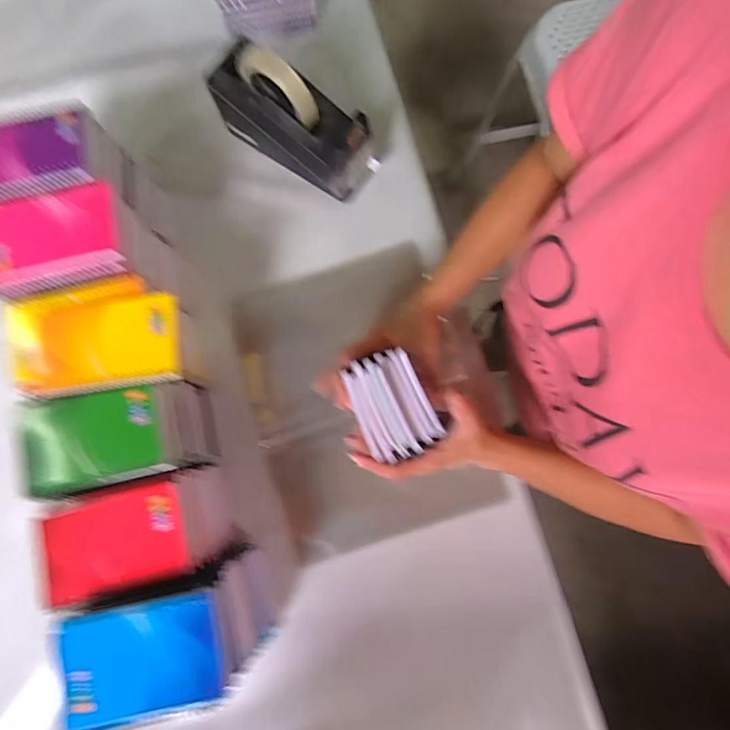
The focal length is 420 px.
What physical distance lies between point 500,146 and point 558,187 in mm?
1101

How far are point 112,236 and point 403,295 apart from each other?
31.9 cm

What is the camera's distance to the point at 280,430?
19.78 inches

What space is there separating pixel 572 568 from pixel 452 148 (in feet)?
4.132

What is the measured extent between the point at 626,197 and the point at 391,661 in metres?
0.502

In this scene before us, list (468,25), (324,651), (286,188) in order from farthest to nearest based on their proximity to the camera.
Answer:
(468,25)
(286,188)
(324,651)

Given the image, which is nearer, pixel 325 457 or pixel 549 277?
pixel 549 277

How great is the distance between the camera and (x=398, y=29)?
58.03 inches

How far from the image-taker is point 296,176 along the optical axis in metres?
0.548

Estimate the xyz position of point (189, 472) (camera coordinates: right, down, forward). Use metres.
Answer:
(-0.174, 0.106, 0.414)

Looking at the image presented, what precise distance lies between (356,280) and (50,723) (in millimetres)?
577

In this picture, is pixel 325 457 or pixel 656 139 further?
pixel 325 457

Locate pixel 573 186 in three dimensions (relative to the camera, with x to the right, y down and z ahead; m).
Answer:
(0.138, -0.119, 0.278)

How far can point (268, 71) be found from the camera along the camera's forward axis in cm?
45.1

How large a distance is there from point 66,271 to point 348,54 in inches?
18.68

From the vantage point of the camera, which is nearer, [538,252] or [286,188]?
[538,252]

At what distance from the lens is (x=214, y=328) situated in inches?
20.15

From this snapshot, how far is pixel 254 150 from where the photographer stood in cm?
55.2

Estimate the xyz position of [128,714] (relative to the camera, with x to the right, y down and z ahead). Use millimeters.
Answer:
(-190, 281, 337)

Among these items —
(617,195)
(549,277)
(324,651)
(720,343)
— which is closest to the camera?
(720,343)

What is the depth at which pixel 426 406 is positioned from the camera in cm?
37.3

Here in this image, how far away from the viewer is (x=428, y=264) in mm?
526

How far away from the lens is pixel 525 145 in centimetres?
131.8
